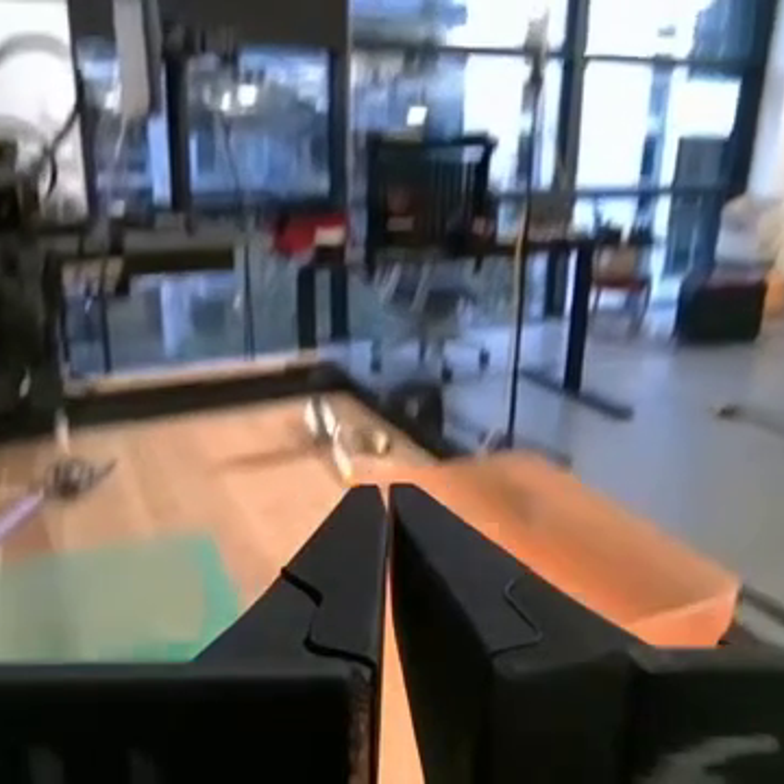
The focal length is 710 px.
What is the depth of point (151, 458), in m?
0.67
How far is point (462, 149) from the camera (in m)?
2.48
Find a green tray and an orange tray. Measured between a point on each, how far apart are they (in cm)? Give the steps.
Green tray: pixel (129, 602), depth ≈ 38.8 cm
Orange tray: pixel (608, 558), depth ≈ 42.2 cm
Gap across the image ≈ 27.8 cm
Depth gap = 42.2 - 38.8 = 3.4 cm
Straight-line distance = √(gap across the image² + depth gap²) = √(27.8² + 3.4²) = 28.0 cm
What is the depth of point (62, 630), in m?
0.38
